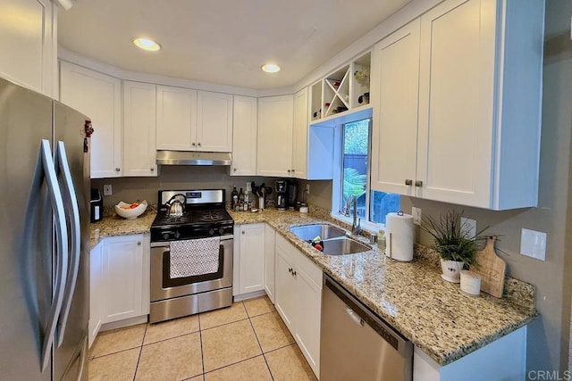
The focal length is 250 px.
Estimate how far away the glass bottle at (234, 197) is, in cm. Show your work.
Opposite edges: (234, 186), (234, 209)
Actual size ≈ 29.5 cm
Size in pixels = 209 - 186 = 23 px
Depth = focal length * actual size / size in pixels = 250 * 29.5 / 23 = 320.7 cm
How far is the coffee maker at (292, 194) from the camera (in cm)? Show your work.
Opposite edges: (292, 181), (290, 208)
Actual size ≈ 36.4 cm
Size in pixels = sqrt((292 - 290)^2 + (208 - 181)^2) = 27 px
Depth = focal length * actual size / size in pixels = 250 * 36.4 / 27 = 337.0 cm
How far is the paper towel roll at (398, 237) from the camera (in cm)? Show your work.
Opposite edges: (399, 212), (399, 261)
Actual size ≈ 31.4 cm
Size in pixels = 261 - 212 = 49 px
Depth = focal length * actual size / size in pixels = 250 * 31.4 / 49 = 160.2 cm
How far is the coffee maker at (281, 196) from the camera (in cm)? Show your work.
Opposite edges: (281, 179), (281, 209)
Actual size ≈ 39.0 cm
Size in pixels = 209 - 179 = 30 px
Depth = focal length * actual size / size in pixels = 250 * 39.0 / 30 = 325.0 cm
